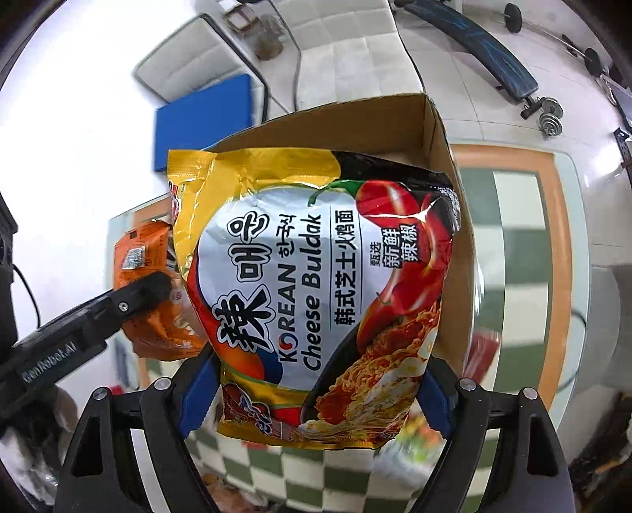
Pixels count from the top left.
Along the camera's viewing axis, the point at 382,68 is 0.53 meters out.
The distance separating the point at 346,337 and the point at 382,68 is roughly 0.81 meters.
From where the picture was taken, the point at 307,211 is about 0.07 meters away.
